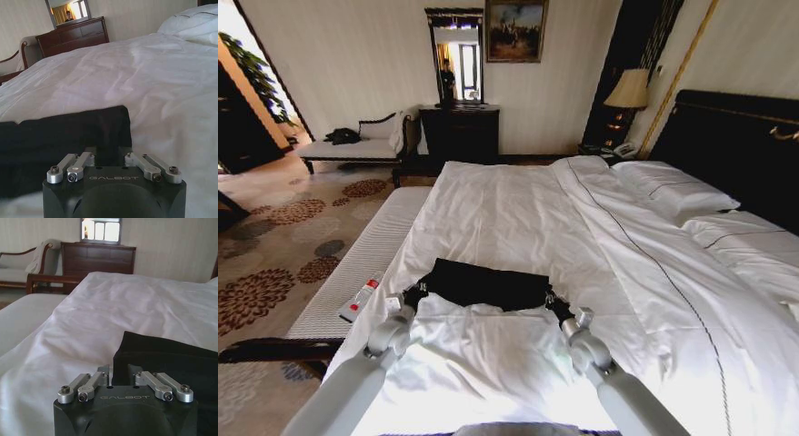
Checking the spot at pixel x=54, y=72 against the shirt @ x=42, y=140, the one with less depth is the shirt @ x=42, y=140.
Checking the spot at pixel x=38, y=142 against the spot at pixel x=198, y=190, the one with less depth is the spot at pixel x=198, y=190.
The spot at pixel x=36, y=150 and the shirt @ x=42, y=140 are 20mm apart.
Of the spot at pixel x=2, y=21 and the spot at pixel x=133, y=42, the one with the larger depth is the spot at pixel x=2, y=21.
